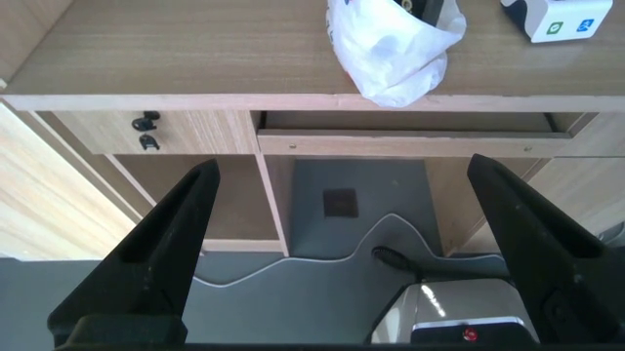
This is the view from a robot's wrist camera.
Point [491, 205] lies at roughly 11cm from the camera.
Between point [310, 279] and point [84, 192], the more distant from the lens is point [310, 279].
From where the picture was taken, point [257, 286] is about 99cm away.
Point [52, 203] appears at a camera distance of 69cm.
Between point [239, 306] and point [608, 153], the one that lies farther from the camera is point [239, 306].
